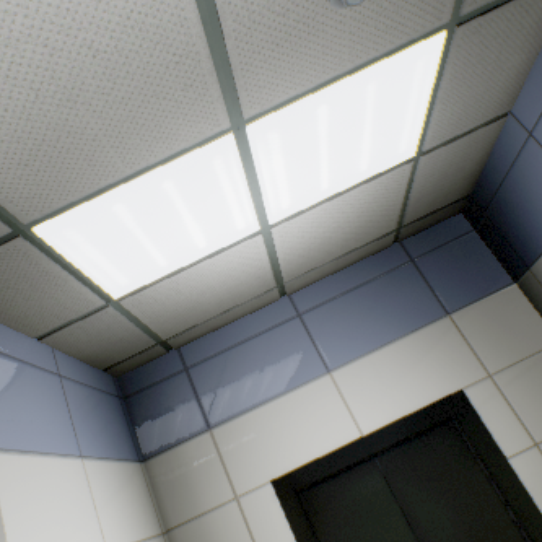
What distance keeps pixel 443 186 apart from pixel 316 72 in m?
1.95

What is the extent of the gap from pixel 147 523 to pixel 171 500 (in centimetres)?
38

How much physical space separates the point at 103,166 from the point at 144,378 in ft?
8.39

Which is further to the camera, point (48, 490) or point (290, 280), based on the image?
point (290, 280)

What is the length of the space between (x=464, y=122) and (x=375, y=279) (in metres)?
1.55

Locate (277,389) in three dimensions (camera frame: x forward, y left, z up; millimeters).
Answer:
(4032, -27, -889)

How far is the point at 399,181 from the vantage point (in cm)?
333

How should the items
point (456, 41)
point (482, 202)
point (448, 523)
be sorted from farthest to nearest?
point (482, 202), point (448, 523), point (456, 41)

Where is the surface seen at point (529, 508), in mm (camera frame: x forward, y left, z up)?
(3600, -1619, -1498)

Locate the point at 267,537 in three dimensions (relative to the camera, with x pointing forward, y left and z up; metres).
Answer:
(3.69, 0.05, -1.81)

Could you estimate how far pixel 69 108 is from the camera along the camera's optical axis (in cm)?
165

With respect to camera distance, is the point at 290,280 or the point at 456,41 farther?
the point at 290,280

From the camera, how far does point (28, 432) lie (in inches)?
96.4

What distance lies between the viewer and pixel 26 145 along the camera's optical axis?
5.56ft

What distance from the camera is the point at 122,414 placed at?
12.9ft

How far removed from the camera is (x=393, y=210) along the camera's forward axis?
12.2 feet

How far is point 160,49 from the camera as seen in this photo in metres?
1.62

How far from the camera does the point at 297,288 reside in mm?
4237

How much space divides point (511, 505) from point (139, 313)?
8.83ft

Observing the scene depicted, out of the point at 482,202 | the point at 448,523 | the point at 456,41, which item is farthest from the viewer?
the point at 482,202

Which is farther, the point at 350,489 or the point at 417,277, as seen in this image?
the point at 417,277

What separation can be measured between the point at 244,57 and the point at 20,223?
3.68 ft

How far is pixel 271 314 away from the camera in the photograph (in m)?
4.24
